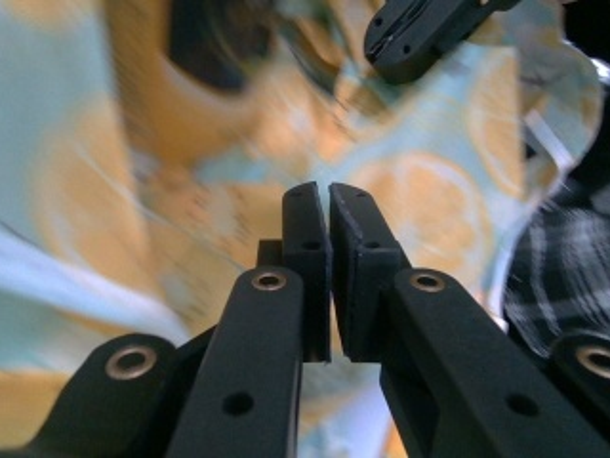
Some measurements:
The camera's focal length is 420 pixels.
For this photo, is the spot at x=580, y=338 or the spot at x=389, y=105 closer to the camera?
spot at x=580, y=338

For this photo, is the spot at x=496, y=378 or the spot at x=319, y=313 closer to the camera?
spot at x=496, y=378

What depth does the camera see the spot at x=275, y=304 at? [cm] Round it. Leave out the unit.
7

